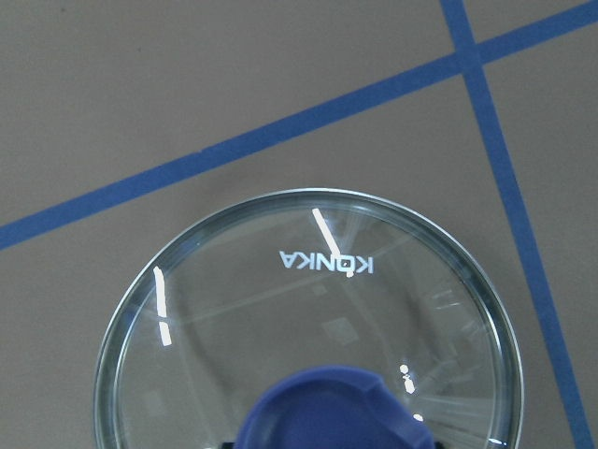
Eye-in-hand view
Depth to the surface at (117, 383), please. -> 20.2 cm.
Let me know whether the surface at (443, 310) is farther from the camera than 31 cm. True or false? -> False.
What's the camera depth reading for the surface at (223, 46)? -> 19.8 cm.
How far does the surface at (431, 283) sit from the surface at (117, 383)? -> 15.5 cm.
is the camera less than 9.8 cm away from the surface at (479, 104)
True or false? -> False.
